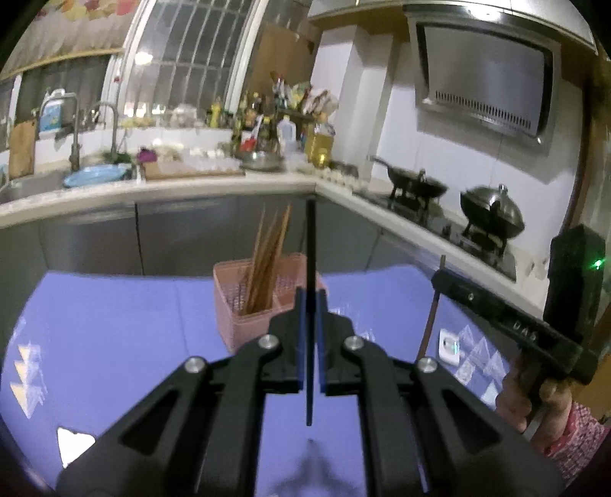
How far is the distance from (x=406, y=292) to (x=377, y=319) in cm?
17.1

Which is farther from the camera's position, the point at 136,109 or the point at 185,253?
the point at 136,109

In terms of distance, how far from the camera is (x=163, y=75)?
0.872 meters

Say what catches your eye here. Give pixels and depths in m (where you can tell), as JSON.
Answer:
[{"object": "kitchen counter", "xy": [229, 184], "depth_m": 0.758}, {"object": "pink basket", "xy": [237, 321], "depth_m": 0.265}, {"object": "blue cloth", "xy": [115, 325], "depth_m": 0.274}, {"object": "black chopstick", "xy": [310, 237]}]

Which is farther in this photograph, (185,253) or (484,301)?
(185,253)

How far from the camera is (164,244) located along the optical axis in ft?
2.217

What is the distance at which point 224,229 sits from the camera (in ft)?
2.709

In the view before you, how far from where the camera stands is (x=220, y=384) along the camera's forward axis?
0.067 meters

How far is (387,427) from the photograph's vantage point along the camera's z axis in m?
0.044

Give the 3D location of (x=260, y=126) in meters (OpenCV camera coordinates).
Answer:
(-0.268, -0.627, 1.158)

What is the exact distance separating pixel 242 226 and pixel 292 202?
0.821ft

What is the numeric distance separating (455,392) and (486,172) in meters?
1.268

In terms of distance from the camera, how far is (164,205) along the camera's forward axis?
0.627m

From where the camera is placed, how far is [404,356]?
0.392 meters

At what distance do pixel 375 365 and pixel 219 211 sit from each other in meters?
0.798

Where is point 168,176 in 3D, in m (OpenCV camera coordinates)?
(-0.463, -0.215, 0.653)

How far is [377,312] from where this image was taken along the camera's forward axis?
0.499m
